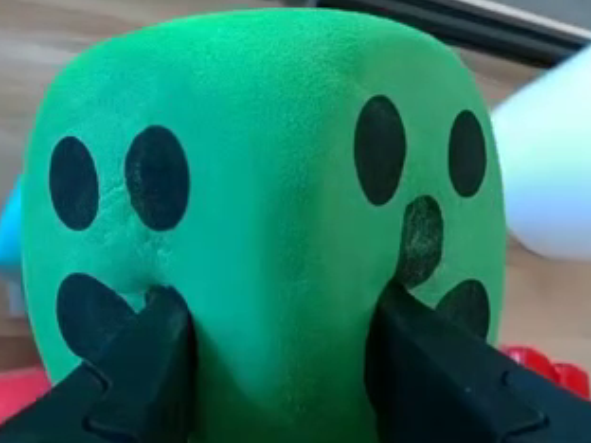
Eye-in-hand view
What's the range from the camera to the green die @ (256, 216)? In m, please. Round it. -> I'd estimate 0.09 m.
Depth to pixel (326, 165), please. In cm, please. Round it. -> About 9 cm.
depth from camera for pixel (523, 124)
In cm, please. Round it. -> Its depth is about 37 cm.
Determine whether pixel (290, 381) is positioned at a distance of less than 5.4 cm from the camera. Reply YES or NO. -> NO
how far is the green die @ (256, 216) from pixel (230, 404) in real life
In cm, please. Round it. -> Somewhere around 3 cm.
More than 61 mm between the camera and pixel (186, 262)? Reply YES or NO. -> YES
